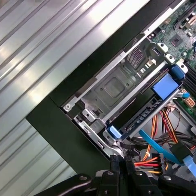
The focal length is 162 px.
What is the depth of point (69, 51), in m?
0.36
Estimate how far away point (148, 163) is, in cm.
17.6
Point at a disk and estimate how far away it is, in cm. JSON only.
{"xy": [145, 116], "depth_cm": 20.5}
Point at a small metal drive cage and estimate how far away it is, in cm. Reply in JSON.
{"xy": [112, 88], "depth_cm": 35.1}
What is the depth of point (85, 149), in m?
0.18
